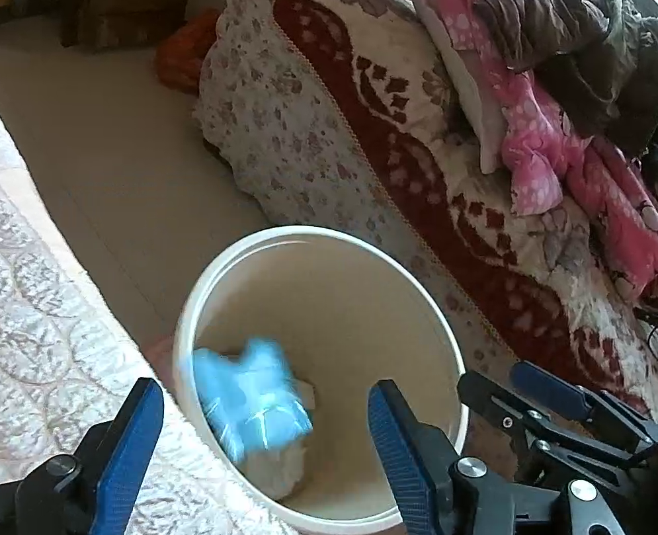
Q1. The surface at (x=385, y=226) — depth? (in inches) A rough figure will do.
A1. 25 inches

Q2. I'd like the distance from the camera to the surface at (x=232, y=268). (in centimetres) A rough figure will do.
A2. 31 centimetres

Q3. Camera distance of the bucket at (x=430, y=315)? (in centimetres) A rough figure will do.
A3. 39 centimetres

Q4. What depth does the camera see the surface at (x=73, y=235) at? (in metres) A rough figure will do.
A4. 0.64 metres

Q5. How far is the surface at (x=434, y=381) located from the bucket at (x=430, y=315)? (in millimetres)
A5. 65 millimetres

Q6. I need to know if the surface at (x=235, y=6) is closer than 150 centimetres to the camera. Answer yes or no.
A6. yes

